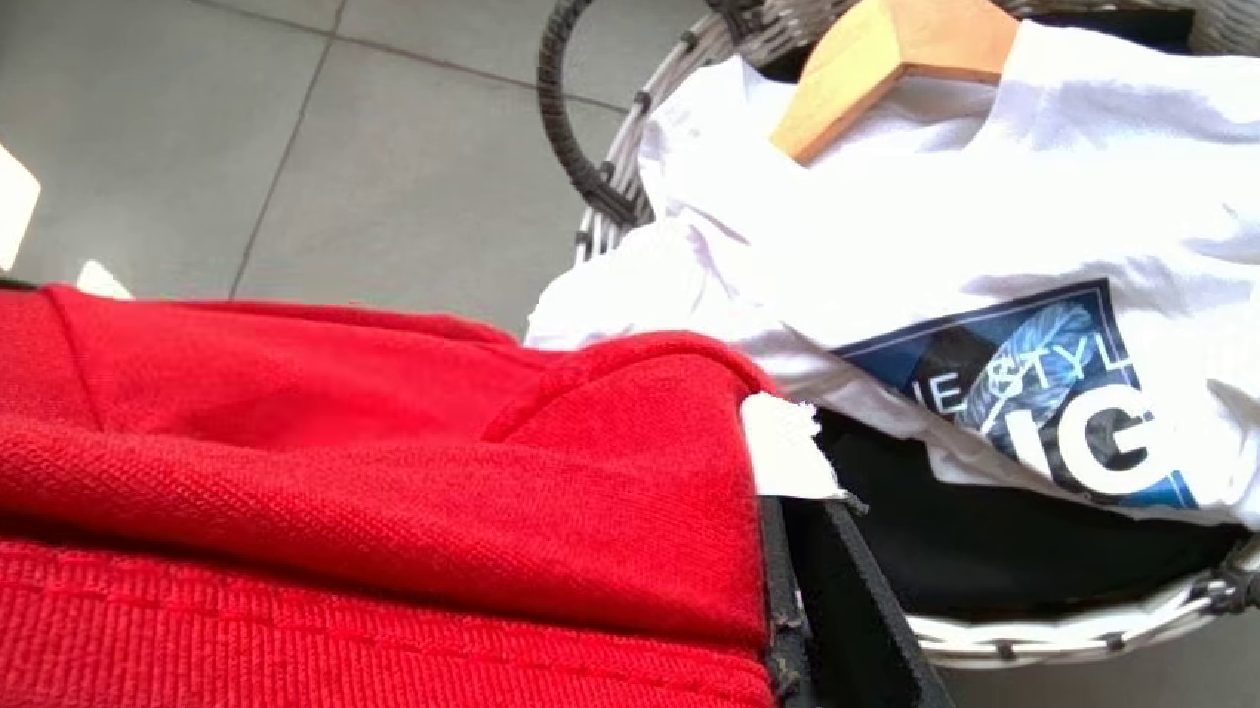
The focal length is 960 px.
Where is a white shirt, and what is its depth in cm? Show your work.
Pixel: (1117, 270)
Opposite edges: (1047, 29), (1063, 494)
Size in pixels = √((1063 − 1047)² + (494 − 29)²) = 465 px
Physical size ≈ 20.4 cm
Depth = focal length × physical size ÷ size in pixels = 960 × 20.4 ÷ 465 = 42.1 cm
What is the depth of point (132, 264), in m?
1.070
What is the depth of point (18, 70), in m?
1.173
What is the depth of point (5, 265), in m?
1.139
